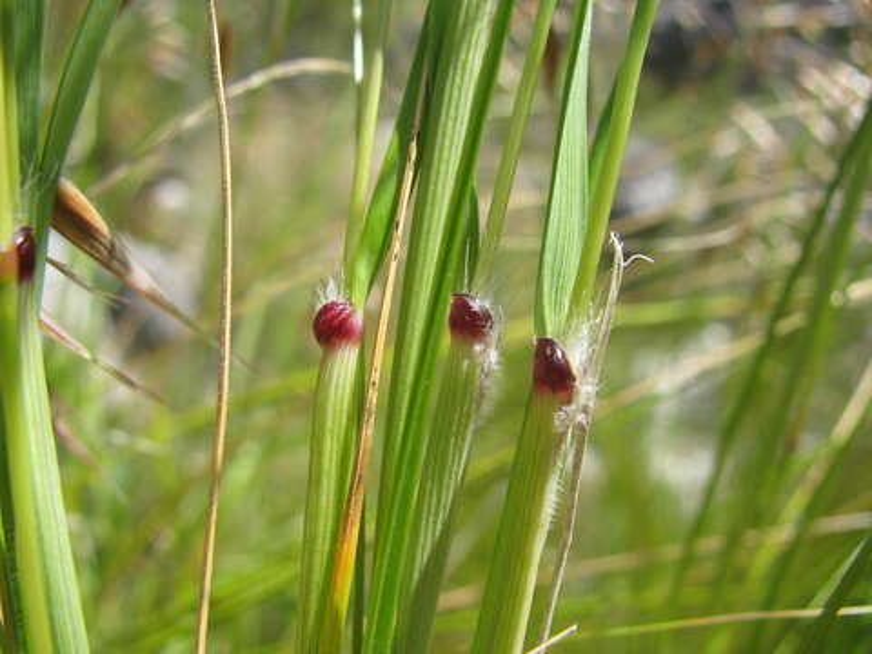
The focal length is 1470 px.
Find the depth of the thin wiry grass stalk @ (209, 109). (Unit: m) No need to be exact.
Depth: 0.14 metres.
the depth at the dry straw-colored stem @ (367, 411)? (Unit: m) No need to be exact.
About 0.08 metres.
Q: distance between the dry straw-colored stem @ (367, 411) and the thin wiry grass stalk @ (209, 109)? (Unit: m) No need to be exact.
approx 0.06 metres
